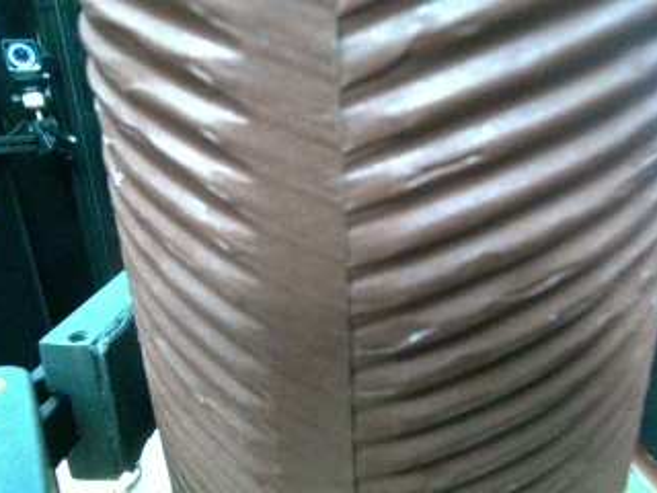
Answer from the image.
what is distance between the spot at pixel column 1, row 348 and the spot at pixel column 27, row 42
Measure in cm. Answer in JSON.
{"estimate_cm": 74.1}
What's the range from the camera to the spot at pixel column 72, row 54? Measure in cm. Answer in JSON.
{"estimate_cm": 113.0}
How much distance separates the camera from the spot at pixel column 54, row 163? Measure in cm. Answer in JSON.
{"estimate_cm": 117.6}
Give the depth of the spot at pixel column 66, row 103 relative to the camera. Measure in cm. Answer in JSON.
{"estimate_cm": 114.9}
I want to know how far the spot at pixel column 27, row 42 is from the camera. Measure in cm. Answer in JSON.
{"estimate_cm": 109.0}
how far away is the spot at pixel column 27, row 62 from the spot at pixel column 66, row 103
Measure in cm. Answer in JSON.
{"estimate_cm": 11.7}
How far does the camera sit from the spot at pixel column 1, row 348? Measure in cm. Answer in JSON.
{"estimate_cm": 108.9}
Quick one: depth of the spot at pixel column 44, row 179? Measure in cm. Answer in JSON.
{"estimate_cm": 116.1}
